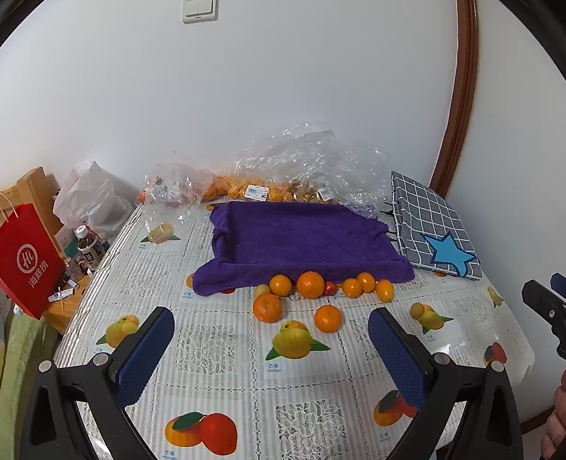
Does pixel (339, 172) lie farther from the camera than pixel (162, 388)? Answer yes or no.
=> yes
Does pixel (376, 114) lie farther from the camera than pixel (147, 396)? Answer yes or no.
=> yes
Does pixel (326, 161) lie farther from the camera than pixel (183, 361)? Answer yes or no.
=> yes
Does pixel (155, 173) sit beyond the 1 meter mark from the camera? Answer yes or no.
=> no
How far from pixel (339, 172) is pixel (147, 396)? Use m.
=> 0.60 meters
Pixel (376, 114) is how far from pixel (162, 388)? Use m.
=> 0.78 meters
